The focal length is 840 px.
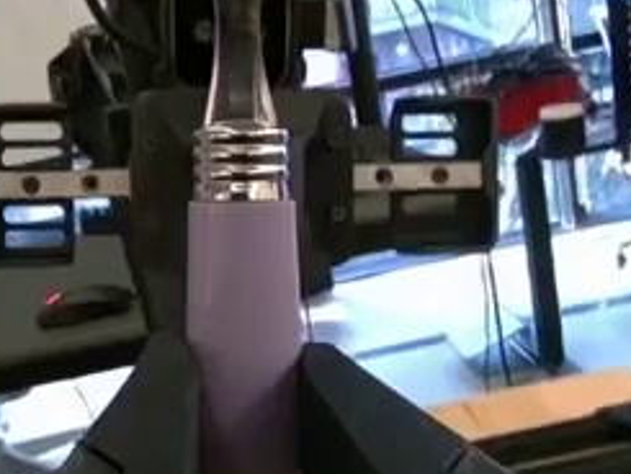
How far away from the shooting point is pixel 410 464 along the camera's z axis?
7.4 cm

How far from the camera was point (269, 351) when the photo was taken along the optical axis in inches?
3.74

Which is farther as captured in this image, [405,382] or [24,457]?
[405,382]

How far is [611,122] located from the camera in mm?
2350

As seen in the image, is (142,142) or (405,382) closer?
(142,142)

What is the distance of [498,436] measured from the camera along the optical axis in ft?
2.41

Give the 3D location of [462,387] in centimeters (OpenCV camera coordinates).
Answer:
(43.7, 46.4, 267.7)

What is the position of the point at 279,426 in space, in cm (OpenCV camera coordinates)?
(-0.4, 2.1, 9.6)

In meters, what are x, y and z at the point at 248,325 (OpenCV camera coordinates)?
(-0.008, 0.010, 0.094)

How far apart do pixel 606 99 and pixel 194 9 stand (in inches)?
90.41

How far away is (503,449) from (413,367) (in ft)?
7.15

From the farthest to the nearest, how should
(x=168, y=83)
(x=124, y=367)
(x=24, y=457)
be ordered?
(x=24, y=457)
(x=124, y=367)
(x=168, y=83)

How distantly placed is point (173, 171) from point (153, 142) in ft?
0.04

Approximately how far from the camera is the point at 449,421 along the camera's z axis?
79.0 centimetres

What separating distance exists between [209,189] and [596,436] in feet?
2.23

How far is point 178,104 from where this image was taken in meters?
0.28

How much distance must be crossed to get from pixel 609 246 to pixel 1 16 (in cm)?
254.5

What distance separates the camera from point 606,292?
3324 mm

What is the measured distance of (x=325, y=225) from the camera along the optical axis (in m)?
0.29

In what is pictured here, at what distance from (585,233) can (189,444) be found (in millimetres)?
3751

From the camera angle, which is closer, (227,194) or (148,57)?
(227,194)

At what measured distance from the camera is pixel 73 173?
28.8 cm

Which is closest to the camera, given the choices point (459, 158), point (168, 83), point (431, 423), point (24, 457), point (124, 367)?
point (431, 423)
